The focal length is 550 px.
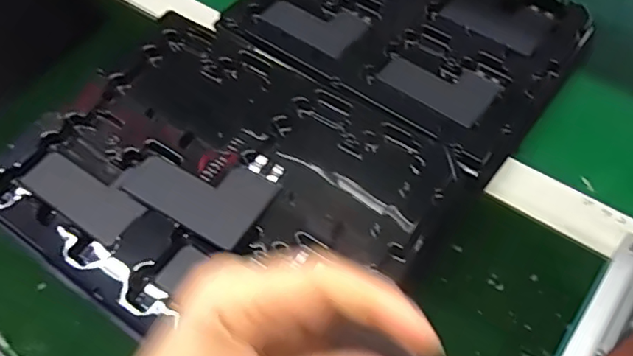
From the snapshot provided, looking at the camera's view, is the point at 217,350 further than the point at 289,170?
No

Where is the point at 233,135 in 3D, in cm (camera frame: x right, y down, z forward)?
(-5.8, -3.1, 41.1)

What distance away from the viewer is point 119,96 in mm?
458

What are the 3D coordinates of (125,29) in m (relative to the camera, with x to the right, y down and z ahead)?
(-0.195, -0.154, 0.602)

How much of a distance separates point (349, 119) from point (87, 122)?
7.93 inches

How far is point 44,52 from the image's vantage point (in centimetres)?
56.9

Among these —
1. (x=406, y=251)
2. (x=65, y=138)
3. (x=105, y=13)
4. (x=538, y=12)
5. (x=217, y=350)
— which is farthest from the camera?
(x=105, y=13)

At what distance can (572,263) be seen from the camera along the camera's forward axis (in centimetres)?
38.7

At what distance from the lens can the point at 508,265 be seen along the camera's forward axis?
0.40 m

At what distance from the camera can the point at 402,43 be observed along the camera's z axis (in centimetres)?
48.8

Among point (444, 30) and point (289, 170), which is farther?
point (444, 30)

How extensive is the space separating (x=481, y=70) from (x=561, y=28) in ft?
0.28

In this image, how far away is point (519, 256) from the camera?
0.40 meters

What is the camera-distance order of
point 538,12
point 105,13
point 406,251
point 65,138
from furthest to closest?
1. point 105,13
2. point 538,12
3. point 65,138
4. point 406,251

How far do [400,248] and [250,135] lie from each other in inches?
5.59

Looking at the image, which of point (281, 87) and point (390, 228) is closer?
point (390, 228)

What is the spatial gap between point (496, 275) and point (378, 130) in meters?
0.14

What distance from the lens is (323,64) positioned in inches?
18.82

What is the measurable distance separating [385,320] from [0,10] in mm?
495

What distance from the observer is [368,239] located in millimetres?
351

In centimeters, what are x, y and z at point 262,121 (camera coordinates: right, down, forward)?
(-3.8, -4.2, 41.7)

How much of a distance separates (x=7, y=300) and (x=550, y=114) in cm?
46.7

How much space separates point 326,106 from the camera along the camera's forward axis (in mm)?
414
